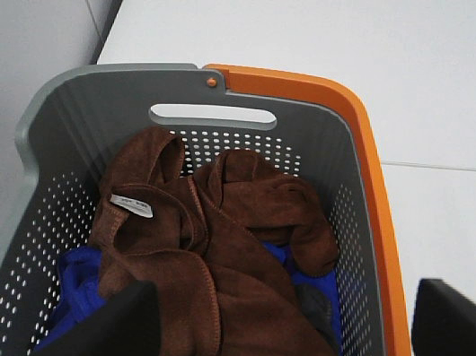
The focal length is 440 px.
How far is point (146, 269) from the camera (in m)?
0.335
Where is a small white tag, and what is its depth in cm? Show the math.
Location: (132, 205)
Edge pixels: (110, 196), (153, 213)
Size in pixels = sqrt((153 - 110)**2 + (213 - 196)**2) = 46 px
True size ~ 3.6 cm
Distance = focal length * true size / size in pixels = 440 * 3.6 / 46 = 34.4 cm
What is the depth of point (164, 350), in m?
0.318
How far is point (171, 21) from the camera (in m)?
0.701
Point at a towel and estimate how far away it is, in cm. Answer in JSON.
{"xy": [224, 296], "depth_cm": 35.5}
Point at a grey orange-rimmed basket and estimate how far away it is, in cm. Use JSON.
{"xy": [374, 224], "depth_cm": 31.1}
